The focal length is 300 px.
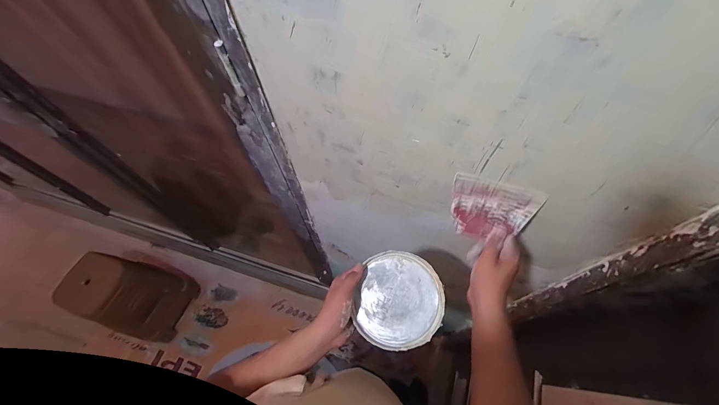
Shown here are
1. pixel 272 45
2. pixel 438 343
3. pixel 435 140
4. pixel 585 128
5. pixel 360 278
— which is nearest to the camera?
pixel 585 128

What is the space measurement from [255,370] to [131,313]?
1357 millimetres

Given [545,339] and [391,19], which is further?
[545,339]

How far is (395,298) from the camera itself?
0.505 meters

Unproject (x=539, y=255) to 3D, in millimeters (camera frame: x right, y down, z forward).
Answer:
(340, 100, 577)

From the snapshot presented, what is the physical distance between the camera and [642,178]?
35.0 centimetres

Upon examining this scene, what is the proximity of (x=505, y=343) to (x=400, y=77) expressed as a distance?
39.3 cm

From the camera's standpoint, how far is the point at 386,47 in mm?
315

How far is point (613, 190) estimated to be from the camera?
14.94 inches

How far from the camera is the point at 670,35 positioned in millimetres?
229

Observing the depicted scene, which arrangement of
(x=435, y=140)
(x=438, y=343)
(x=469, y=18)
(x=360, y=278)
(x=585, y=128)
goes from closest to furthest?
(x=469, y=18)
(x=585, y=128)
(x=435, y=140)
(x=360, y=278)
(x=438, y=343)

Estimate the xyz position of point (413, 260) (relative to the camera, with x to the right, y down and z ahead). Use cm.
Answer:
(9.1, 9.6, 50.8)

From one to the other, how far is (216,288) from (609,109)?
203.1 centimetres

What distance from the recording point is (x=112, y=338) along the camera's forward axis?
1.679 meters

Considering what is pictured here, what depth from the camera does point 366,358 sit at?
5.829 feet

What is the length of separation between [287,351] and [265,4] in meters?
0.451

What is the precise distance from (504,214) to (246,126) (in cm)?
45.4

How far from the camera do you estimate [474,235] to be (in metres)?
0.502

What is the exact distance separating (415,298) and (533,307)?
40.5 cm

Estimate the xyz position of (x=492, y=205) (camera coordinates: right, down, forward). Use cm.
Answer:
(20.3, 0.5, 46.3)

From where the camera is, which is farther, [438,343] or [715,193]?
[438,343]

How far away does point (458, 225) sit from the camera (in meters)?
0.500

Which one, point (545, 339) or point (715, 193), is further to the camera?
point (545, 339)
